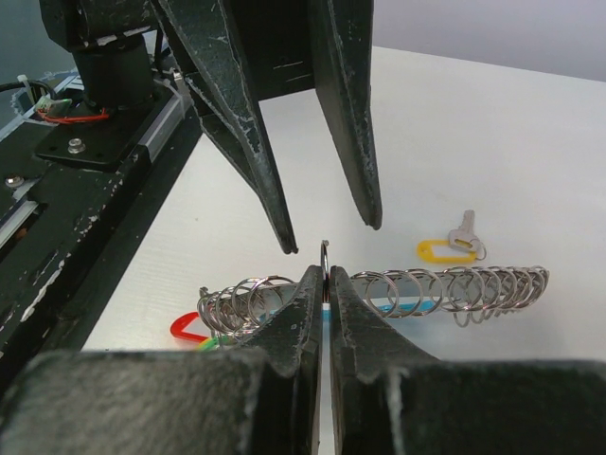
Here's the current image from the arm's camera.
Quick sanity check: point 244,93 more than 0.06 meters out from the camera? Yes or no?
yes
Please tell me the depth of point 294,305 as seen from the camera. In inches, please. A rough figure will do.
4 inches
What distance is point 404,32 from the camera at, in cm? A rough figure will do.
60 centimeters
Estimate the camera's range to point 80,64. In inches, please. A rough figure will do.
14 inches
